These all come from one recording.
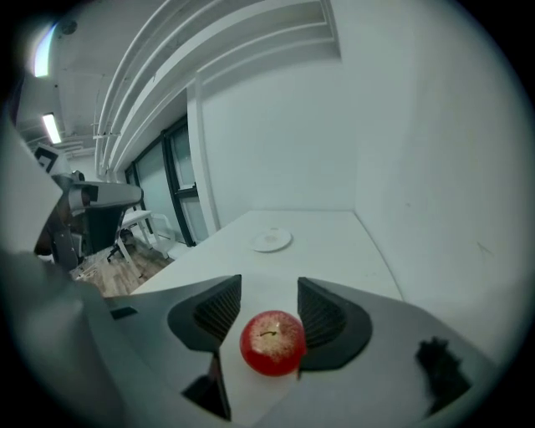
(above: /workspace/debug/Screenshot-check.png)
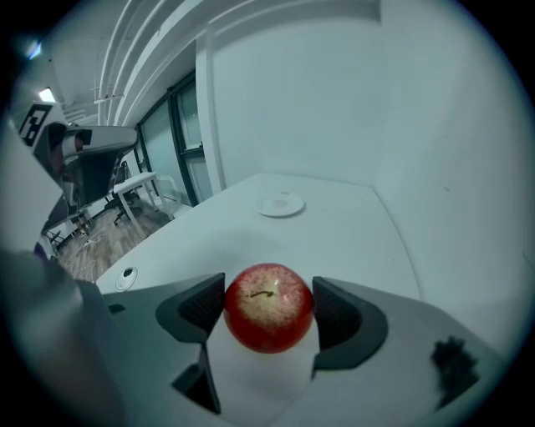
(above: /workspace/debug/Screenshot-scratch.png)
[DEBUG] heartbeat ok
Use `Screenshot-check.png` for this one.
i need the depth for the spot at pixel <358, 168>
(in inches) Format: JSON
{"result_in": 19.4}
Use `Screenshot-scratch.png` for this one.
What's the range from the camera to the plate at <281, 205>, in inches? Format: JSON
{"result_in": 14.5}
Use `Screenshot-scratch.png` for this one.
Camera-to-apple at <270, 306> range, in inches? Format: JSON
{"result_in": 2.8}
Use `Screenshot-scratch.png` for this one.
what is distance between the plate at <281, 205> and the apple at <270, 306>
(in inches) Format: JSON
{"result_in": 12.2}
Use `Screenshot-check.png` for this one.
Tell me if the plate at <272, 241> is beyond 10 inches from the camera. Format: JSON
{"result": true}
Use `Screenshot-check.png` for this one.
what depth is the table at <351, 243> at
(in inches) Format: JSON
{"result_in": 13.6}
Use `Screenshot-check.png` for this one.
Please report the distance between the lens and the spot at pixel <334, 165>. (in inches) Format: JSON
{"result_in": 21.8}
